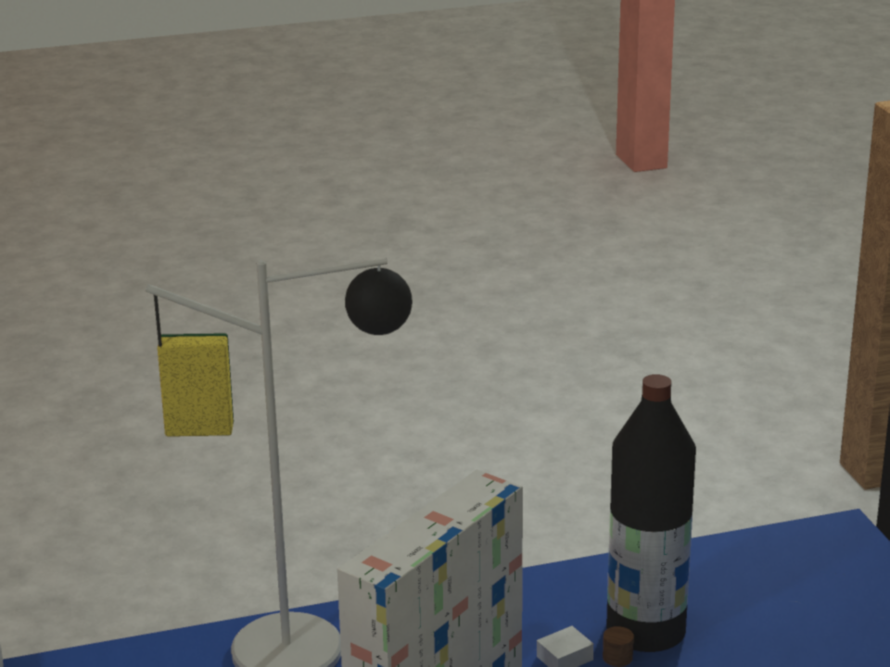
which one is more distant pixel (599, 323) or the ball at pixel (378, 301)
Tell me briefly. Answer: It's pixel (599, 323).
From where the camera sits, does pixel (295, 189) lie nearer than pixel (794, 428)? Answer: no
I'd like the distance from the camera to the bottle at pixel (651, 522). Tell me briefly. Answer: 188 cm or so.
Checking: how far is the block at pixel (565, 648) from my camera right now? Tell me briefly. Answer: 193 cm, roughly.
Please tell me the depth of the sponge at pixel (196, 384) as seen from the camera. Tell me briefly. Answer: The camera is 181 cm from the sponge at pixel (196, 384).
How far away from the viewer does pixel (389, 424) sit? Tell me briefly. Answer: Around 364 cm.
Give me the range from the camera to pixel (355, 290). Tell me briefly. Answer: 175 cm from the camera.
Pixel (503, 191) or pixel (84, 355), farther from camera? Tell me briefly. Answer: That would be pixel (503, 191).
